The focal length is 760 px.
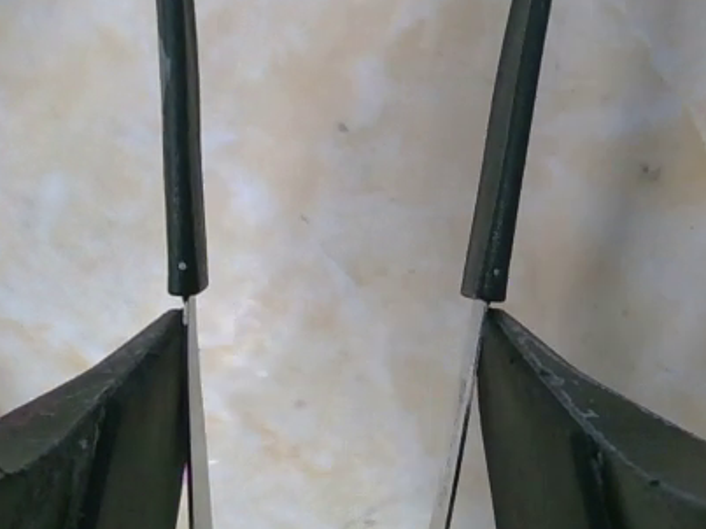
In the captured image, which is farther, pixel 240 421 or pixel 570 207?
pixel 240 421

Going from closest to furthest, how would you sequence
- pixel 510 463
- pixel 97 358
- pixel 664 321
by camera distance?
pixel 510 463 → pixel 664 321 → pixel 97 358

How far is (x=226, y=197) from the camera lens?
271 millimetres

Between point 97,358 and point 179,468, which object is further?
point 97,358

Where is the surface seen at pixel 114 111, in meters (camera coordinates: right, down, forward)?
(-0.093, -0.060, 0.295)

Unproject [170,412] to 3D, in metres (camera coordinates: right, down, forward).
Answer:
(-0.028, 0.023, 0.119)

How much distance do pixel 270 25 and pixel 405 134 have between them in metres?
0.07

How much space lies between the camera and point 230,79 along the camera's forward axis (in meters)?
0.28

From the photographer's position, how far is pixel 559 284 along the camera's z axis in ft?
0.74

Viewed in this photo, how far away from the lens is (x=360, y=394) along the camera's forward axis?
24.2cm

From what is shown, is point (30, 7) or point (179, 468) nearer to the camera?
point (179, 468)

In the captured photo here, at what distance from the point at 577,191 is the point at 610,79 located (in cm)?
3.7

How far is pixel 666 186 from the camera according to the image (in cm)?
22.0

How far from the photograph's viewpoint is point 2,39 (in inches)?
12.69

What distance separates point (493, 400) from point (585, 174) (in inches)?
4.70

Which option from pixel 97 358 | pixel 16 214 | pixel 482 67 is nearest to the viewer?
pixel 482 67

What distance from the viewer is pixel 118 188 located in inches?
11.36

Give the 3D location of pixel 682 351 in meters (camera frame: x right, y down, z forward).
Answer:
(0.092, 0.024, 0.212)

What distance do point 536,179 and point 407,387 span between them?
0.250ft

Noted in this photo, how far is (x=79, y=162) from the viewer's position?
0.973ft

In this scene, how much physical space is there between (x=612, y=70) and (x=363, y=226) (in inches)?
3.65

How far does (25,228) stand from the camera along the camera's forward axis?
0.987ft
